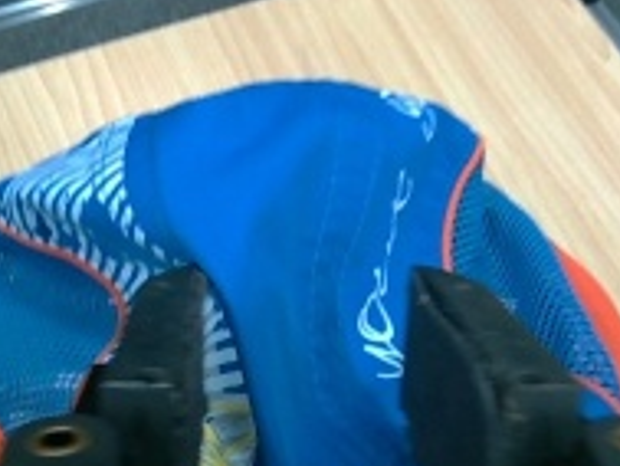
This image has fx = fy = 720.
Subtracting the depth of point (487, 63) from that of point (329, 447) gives -40 cm.
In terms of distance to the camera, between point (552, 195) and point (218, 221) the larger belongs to point (552, 195).
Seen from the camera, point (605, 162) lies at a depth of 48 cm.
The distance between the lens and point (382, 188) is 15 cm.
